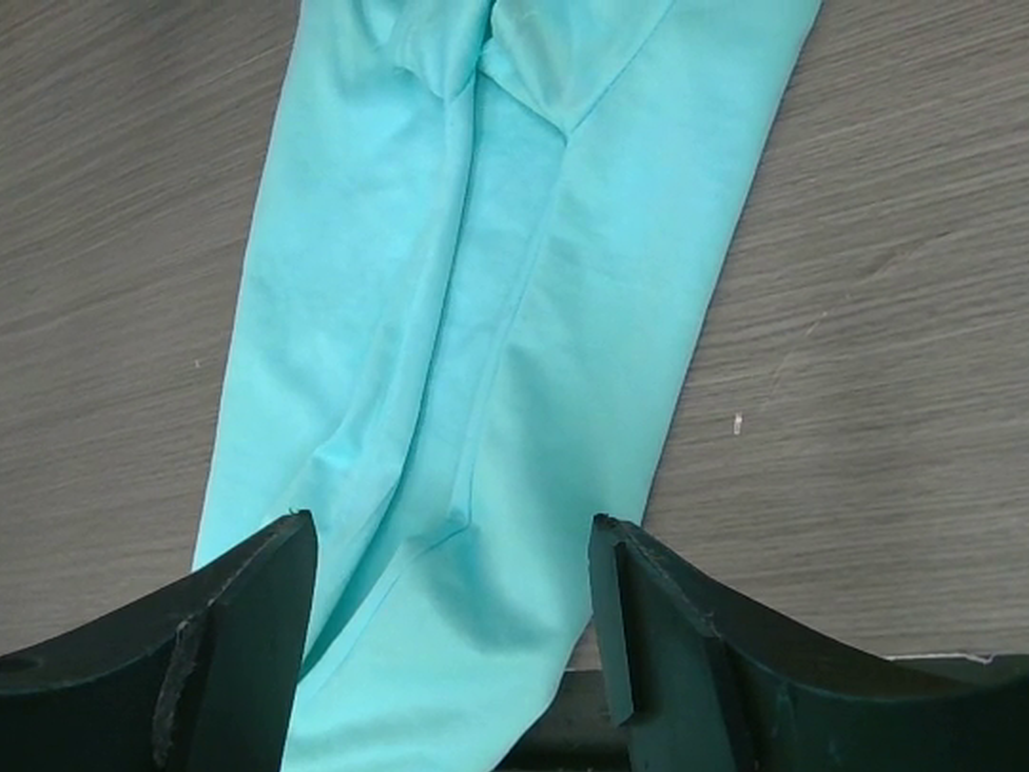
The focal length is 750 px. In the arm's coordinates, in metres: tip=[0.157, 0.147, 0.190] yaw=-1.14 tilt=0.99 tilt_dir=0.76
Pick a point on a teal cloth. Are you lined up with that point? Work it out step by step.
Teal cloth: at (504, 185)
Spot straight below the gripper: (645, 514)
Error right in the picture ≈ -0.060 m
Error up in the picture ≈ 0.145 m
Picture right, in the arm's axes = (cos(yaw), sin(yaw)) = (cos(-1.14), sin(-1.14)) = (0.418, -0.909)
Picture up, in the arm's axes = (-sin(yaw), cos(yaw)) = (0.909, 0.418)
Move = error right · picture right + error up · picture up = -0.060 · (0.418, -0.909) + 0.145 · (0.909, 0.418) = (0.107, 0.115) m
New position = tip + move = (0.157, 0.147) + (0.107, 0.115) = (0.264, 0.262) m
Length of the move = √(0.107² + 0.115²) = 0.157 m
Lined up (within 0.02 m)? 0.157 ≥ 0.02, so no
